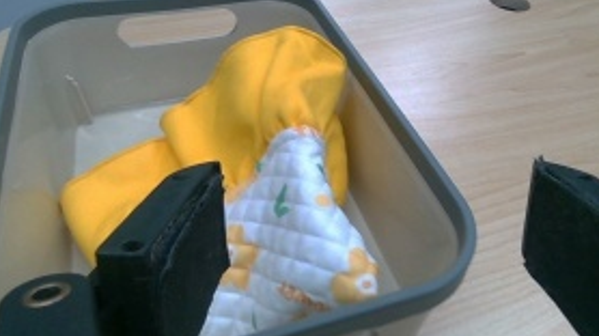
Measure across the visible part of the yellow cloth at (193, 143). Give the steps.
Real size ≈ 14.6 cm
Edge pixels: (90, 169), (335, 109)
Size in the image = √((335 - 90)² + (169 - 109)²) = 252 px
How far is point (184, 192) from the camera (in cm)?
8.5
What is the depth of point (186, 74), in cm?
36.5
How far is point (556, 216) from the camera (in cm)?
8.9
